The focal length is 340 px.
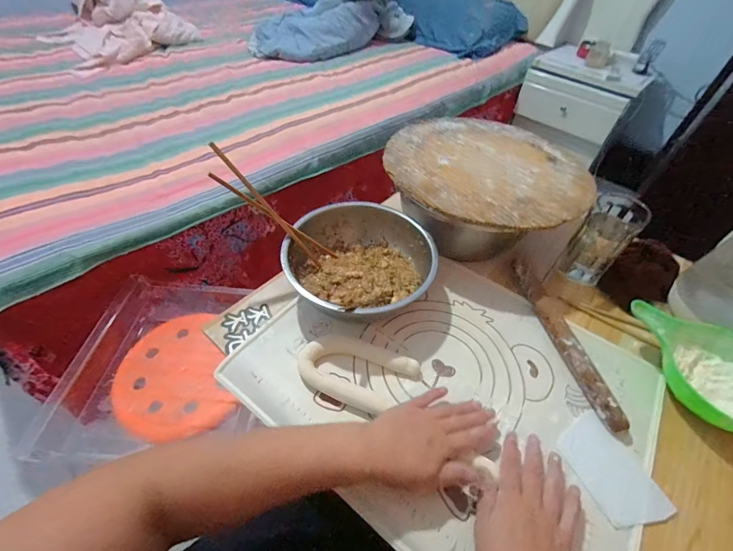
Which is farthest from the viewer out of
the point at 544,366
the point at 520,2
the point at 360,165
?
the point at 520,2

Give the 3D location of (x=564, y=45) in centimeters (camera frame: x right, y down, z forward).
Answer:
(97.6, -113.0, 166.2)

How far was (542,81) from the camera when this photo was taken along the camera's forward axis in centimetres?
153.2

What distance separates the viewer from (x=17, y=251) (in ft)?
2.074

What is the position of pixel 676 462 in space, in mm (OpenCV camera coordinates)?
(379, 229, 413)

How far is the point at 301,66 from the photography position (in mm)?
1306

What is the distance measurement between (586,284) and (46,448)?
956mm

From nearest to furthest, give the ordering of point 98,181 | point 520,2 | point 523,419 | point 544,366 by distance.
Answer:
point 523,419 < point 544,366 < point 98,181 < point 520,2

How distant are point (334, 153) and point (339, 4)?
83.6cm

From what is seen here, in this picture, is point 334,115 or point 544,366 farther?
point 334,115

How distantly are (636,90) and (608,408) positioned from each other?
1528 mm

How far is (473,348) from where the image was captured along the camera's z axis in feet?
1.636

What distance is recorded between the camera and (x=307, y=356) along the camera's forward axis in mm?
470

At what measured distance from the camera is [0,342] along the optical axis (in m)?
0.630

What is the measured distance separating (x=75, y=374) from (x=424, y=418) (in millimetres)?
656

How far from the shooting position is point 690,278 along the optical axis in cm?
55.5

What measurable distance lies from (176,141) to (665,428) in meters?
1.157

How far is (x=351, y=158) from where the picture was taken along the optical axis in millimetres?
1057

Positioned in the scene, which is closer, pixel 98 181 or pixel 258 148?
pixel 98 181

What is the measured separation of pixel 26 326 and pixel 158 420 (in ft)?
1.027

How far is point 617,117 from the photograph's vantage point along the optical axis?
1413 millimetres

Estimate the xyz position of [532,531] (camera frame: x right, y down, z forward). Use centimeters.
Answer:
(15.6, 24.0, 31.7)

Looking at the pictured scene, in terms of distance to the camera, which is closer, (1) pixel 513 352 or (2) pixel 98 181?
(1) pixel 513 352
